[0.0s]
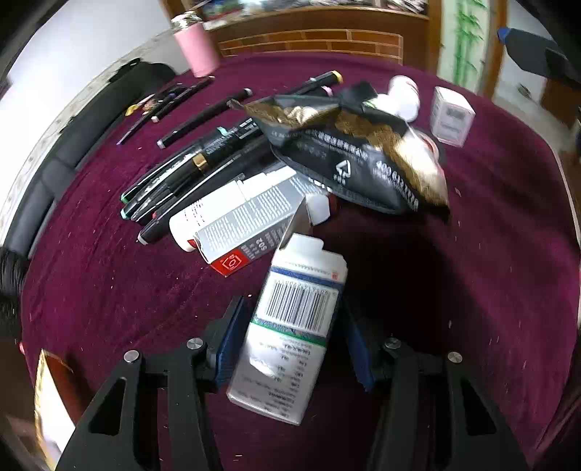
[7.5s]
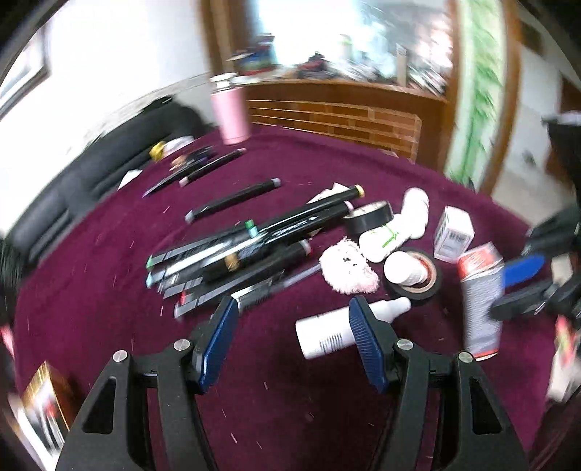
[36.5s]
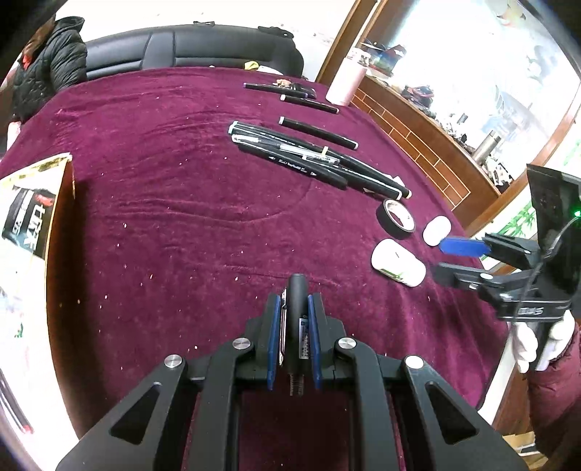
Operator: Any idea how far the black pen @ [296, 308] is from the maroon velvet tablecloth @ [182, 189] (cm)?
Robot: Straight line: 16.0 cm.
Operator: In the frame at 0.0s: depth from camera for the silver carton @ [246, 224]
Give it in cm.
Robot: It's roughly 12.4 cm from the lens.
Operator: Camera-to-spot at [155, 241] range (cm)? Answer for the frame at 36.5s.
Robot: About 15.5 cm.
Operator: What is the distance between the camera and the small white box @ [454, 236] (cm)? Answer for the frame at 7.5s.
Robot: Its depth is about 18.2 cm.
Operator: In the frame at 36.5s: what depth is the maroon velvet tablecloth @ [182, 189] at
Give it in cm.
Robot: Approximately 19.1 cm.
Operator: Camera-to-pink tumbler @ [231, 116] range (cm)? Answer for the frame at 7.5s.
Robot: Roughly 42.7 cm.
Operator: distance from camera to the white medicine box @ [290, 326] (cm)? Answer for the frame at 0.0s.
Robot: Roughly 8.7 cm.
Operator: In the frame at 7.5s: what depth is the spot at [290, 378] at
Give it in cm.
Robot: Depth: 15.9 cm.
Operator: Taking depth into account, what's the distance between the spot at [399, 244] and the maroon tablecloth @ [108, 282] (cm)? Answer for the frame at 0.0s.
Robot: Close to 26.6 cm.
